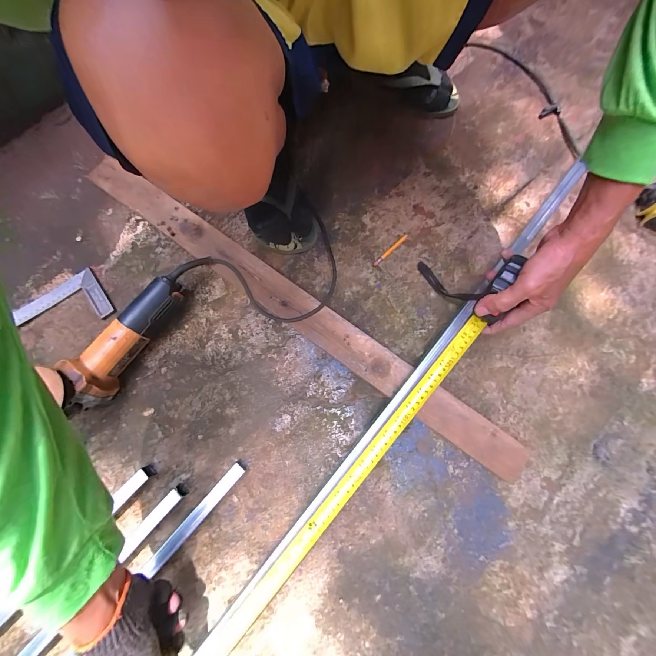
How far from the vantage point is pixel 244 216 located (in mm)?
515

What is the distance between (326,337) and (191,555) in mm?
373

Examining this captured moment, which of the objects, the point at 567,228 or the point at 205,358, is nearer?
the point at 567,228

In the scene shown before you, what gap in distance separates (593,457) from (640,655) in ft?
0.788

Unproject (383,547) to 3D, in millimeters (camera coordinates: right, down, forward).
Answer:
(80, 317, 397)

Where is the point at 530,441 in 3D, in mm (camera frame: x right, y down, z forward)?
(312, 175, 425)

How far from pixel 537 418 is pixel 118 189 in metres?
0.822

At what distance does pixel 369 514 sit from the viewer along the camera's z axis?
40.7cm

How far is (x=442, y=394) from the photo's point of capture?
0.417 meters

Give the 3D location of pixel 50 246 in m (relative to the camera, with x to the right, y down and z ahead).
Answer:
(-0.508, -0.150, 0.506)

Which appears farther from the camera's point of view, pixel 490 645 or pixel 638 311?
pixel 638 311

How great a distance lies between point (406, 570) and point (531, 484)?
0.223 meters

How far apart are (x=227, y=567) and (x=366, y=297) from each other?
45.8 centimetres

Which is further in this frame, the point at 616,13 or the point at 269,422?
the point at 616,13

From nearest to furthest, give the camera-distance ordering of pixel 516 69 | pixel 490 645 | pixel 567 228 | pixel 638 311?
pixel 567 228, pixel 490 645, pixel 638 311, pixel 516 69

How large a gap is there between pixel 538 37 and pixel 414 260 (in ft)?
1.818

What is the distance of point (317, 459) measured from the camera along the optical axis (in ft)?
1.391

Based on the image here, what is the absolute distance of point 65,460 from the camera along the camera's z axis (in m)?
0.248

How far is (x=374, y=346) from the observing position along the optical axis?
1.456ft

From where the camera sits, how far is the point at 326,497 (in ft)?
1.214

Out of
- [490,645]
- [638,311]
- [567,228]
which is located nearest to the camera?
[567,228]

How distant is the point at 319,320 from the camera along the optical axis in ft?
1.495

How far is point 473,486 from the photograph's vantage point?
41.2 centimetres
